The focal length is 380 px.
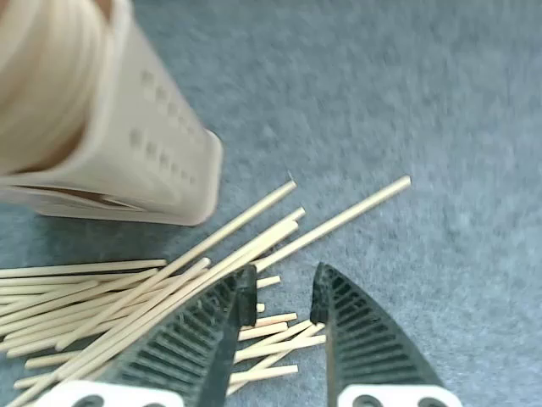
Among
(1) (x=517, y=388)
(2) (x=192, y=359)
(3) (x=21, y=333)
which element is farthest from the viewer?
(3) (x=21, y=333)

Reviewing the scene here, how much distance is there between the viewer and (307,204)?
0.271 m

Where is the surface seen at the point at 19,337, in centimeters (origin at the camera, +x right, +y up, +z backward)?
(-18.1, -9.2, -26.4)

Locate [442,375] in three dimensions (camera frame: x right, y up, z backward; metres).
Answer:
(0.103, -0.109, -0.244)

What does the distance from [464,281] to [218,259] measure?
0.166m

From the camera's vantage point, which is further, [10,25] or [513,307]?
[513,307]

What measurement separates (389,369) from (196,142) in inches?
7.06

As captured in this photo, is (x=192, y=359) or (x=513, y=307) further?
(x=513, y=307)

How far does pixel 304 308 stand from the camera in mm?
258

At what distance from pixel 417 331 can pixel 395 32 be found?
218 millimetres

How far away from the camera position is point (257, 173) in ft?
0.916

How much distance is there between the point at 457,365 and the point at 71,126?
25.1 centimetres

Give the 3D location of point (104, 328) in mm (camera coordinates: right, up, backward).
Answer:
(-118, -83, -257)

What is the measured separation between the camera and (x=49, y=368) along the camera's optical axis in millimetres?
265

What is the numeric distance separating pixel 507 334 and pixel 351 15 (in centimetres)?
25.3

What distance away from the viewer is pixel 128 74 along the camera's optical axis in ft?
0.451

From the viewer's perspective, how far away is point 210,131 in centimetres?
28.3

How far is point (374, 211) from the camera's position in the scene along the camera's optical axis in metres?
0.267

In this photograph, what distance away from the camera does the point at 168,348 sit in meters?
0.089

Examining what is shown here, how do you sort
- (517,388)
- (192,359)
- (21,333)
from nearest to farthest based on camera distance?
1. (192,359)
2. (517,388)
3. (21,333)

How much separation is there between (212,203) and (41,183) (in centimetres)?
14.4

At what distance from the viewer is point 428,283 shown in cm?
25.4
